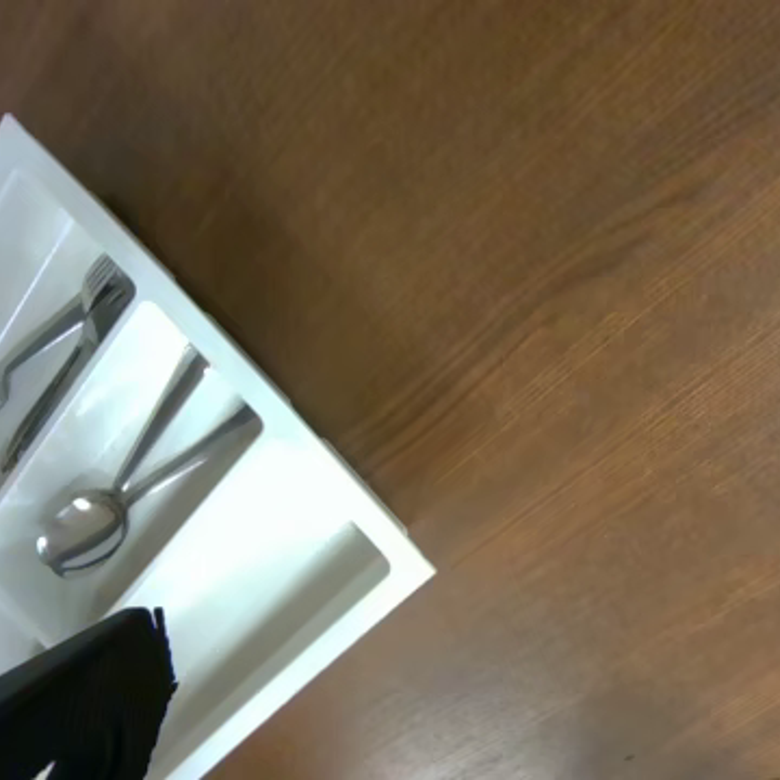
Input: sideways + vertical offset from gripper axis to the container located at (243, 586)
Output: Left: 16.6 centimeters / down: 23.4 centimeters.
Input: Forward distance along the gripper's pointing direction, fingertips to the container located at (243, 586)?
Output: About 28.7 centimeters.
